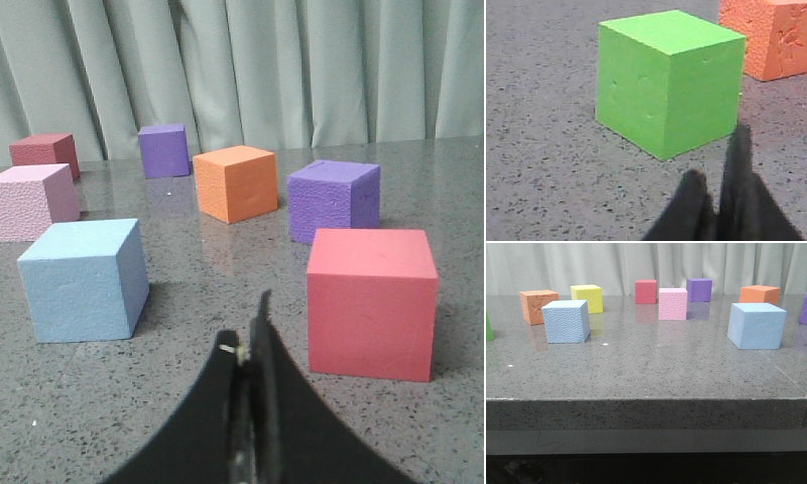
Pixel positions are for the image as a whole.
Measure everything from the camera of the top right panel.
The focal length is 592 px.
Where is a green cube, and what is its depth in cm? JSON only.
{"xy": [668, 84], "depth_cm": 30.2}
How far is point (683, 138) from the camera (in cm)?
32.5
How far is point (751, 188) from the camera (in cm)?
10.7
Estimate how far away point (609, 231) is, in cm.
25.9
